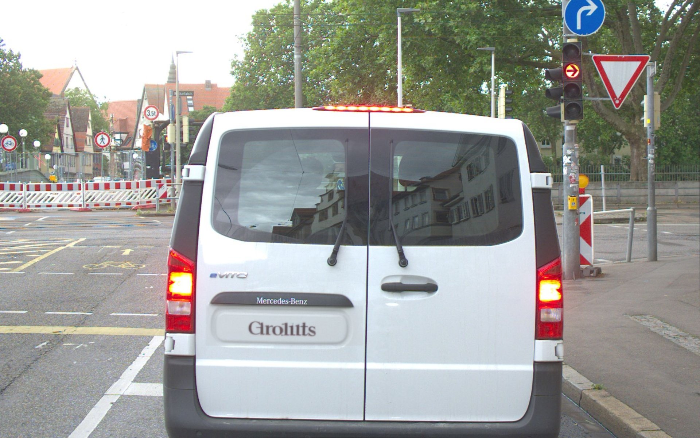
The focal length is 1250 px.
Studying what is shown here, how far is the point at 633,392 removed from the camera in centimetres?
873

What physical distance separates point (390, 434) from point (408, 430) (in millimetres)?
82

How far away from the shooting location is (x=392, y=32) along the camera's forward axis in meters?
44.5

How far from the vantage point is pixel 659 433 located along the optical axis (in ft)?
24.1

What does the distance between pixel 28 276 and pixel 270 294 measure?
12.8 meters

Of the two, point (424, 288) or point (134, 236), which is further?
point (134, 236)

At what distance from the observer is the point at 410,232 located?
18.0 feet

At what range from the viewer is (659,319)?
13296 mm

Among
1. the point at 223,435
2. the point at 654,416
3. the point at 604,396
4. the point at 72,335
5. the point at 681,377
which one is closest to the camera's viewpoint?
the point at 223,435

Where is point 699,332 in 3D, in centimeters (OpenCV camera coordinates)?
(343, 114, 1219)

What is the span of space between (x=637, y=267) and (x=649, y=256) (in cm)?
306

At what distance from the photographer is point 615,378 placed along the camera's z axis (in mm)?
9258

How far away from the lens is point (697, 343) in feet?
38.0

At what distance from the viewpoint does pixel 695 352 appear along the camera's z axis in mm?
10773

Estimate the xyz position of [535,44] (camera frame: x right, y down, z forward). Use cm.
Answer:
(737, -663, 4911)

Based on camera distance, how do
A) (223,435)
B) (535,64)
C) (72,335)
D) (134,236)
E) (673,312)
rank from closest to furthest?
(223,435), (72,335), (673,312), (134,236), (535,64)

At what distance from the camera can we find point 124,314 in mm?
13441

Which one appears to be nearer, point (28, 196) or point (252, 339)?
point (252, 339)

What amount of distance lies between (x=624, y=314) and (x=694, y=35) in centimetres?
3534

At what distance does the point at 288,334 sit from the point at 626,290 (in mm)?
11447

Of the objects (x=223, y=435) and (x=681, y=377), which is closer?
(x=223, y=435)

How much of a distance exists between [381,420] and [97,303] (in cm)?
958

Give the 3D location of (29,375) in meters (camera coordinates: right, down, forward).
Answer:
(-2.45, 1.23, 9.64)
